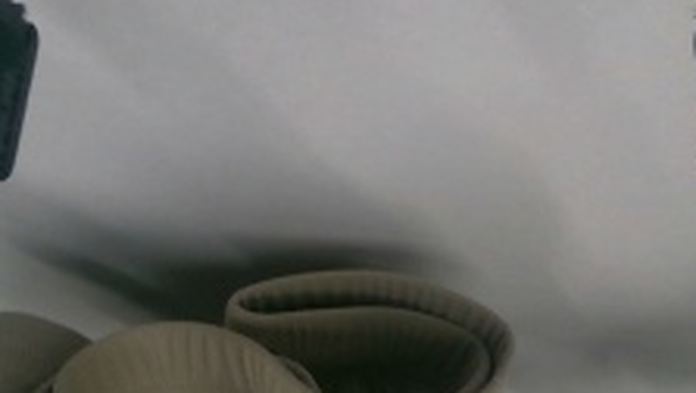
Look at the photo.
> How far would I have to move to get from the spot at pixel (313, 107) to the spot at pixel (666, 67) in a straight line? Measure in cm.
Just about 8.9 centimeters.
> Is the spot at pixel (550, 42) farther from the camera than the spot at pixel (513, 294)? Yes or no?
No
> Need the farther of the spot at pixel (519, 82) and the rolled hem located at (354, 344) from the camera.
The rolled hem located at (354, 344) sits farther back.
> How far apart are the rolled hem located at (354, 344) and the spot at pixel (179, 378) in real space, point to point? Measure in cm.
Just about 4.8 centimeters.
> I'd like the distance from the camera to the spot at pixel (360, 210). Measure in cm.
It's roughly 20.2 centimeters from the lens.
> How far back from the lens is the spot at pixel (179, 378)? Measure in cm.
I'd estimate 17.9 centimeters.
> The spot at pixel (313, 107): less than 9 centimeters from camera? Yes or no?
No
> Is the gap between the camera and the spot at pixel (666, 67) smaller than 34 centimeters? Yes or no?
Yes
